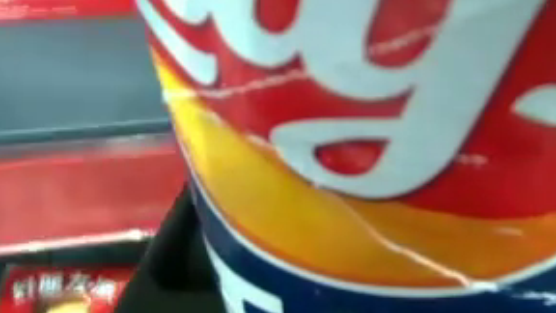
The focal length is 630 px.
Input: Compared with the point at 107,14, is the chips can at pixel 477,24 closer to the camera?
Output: yes
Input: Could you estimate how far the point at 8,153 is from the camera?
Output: 23.9cm
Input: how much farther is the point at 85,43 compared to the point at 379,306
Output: 20.3cm
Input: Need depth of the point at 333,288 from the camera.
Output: 6.2cm
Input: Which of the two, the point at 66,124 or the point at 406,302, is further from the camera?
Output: the point at 66,124
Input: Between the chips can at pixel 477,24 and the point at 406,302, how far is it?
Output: 3.0cm
